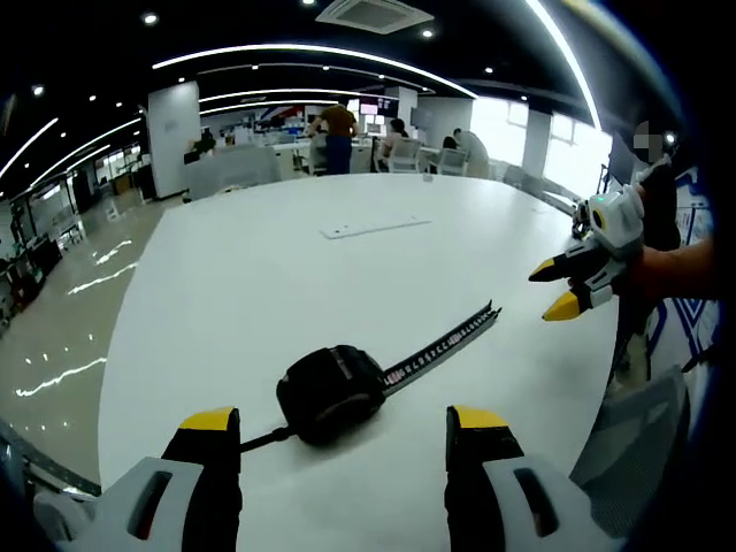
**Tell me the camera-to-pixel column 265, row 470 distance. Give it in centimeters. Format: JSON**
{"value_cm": 16}

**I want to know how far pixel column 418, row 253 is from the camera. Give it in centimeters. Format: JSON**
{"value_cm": 47}

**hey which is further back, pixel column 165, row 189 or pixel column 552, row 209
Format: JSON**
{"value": "pixel column 165, row 189"}

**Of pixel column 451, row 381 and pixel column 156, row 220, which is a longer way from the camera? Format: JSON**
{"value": "pixel column 156, row 220"}

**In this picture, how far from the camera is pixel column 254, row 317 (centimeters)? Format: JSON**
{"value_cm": 31}

